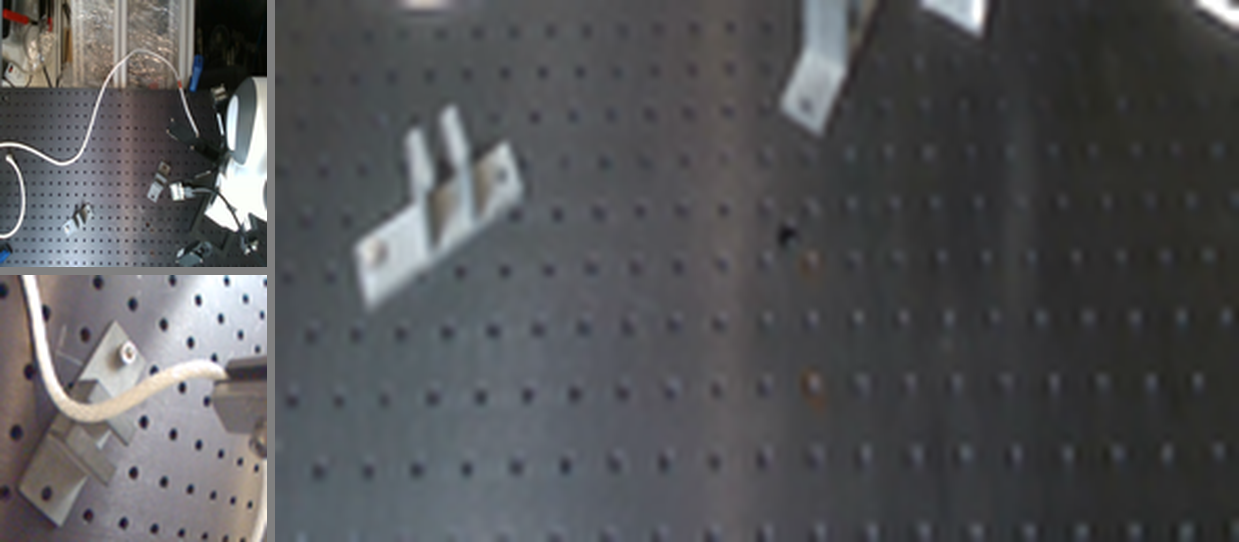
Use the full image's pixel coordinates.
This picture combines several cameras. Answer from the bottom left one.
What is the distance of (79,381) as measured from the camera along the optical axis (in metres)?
0.165

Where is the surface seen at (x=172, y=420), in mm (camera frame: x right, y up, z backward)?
(26, -6, -209)

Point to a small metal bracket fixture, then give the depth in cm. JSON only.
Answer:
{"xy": [82, 441], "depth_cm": 14.5}

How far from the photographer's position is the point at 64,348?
16.8 centimetres

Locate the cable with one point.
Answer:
(160, 381)

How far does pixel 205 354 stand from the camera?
222mm

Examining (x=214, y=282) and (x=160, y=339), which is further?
(x=214, y=282)

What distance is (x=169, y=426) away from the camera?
208mm

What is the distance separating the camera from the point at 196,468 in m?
0.223

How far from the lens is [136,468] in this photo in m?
0.204

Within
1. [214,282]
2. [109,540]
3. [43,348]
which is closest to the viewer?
[43,348]

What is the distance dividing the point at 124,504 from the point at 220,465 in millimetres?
85

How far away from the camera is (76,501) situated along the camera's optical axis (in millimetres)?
176

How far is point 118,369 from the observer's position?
7.15 inches

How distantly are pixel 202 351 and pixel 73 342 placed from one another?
0.097 meters

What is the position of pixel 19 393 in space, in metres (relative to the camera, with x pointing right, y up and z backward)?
(-0.059, 0.006, -0.156)

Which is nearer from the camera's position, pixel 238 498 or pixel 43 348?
pixel 43 348

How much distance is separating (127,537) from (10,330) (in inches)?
4.58

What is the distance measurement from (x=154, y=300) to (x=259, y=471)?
0.154m
